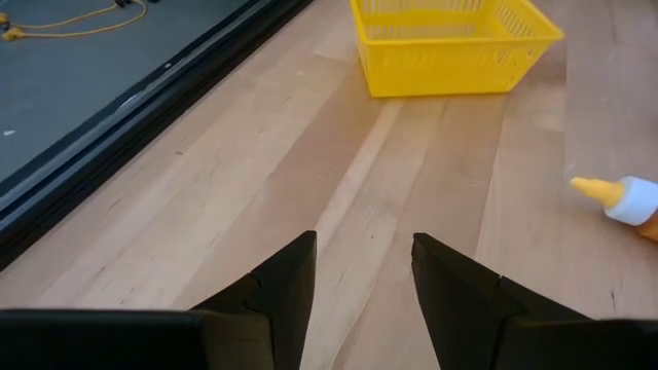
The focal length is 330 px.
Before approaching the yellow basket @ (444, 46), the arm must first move 7 cm to the right and 7 cm up.
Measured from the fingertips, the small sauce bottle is 18 cm away.
